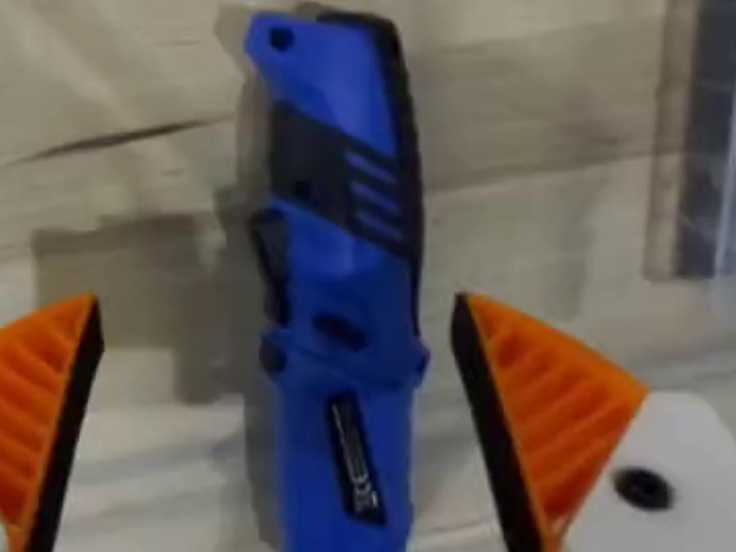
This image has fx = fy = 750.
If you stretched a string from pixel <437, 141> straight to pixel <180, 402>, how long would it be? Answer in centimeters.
Estimated: 12.8 cm.
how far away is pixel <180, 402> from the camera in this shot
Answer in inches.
10.3 in from the camera.
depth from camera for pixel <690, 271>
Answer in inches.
11.6 in.
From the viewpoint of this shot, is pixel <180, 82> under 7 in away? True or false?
false
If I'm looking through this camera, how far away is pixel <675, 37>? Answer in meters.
Estimated at 0.269 m.
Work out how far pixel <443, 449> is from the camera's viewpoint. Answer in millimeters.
Estimated at 296 mm.
